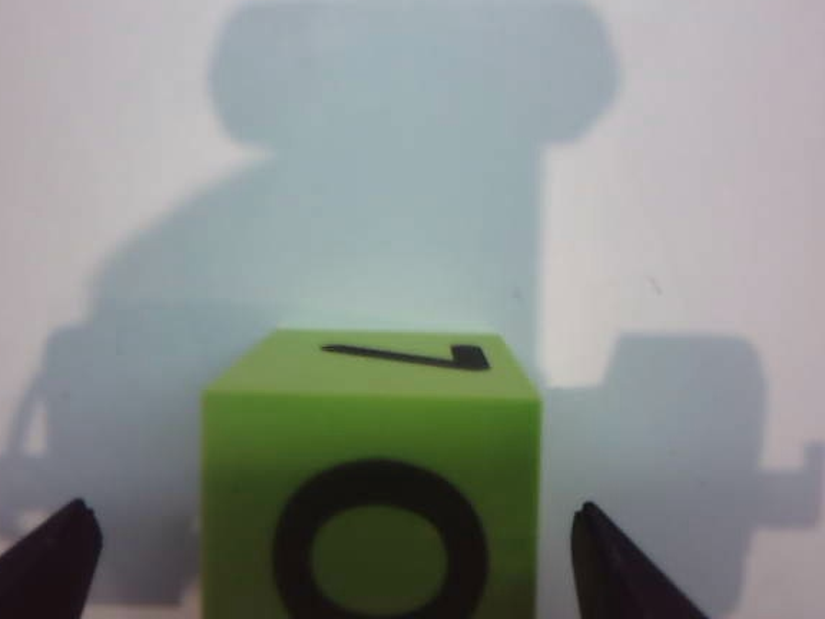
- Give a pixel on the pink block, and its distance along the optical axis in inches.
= no pink block visible
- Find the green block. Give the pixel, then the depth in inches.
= (370, 492), 3.7 in
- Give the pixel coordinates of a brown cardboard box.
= not in frame
